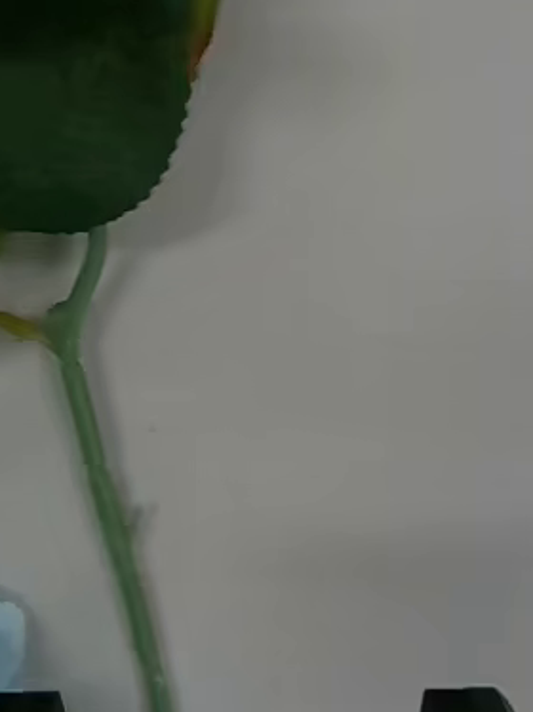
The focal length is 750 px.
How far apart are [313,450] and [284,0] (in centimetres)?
10.6

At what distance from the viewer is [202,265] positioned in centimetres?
17.2

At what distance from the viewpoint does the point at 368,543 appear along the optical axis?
20.4 cm

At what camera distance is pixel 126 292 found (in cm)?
17.3

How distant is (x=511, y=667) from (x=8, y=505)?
0.152 m

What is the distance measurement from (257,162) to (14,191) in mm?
56

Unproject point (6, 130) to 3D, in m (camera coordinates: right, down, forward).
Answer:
(-0.045, -0.039, 0.126)

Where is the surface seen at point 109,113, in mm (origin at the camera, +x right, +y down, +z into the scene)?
(-28, -44, 132)

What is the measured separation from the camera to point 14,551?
7.66 inches

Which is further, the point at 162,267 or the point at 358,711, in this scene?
the point at 358,711

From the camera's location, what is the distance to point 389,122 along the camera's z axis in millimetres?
165

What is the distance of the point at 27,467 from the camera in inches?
7.34

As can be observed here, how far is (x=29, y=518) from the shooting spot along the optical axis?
0.192m

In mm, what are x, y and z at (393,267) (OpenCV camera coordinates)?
(29, -21, 177)

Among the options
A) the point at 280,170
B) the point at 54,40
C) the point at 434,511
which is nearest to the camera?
the point at 54,40

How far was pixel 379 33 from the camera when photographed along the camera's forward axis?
0.158 m

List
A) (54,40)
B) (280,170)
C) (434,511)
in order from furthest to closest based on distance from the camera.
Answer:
(434,511)
(280,170)
(54,40)

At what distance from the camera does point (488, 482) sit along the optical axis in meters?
0.201

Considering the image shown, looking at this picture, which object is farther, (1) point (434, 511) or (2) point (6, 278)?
(1) point (434, 511)

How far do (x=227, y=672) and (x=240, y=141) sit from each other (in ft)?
0.485

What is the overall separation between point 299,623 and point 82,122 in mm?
148

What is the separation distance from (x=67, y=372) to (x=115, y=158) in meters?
0.060

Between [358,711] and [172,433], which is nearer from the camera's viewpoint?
[172,433]
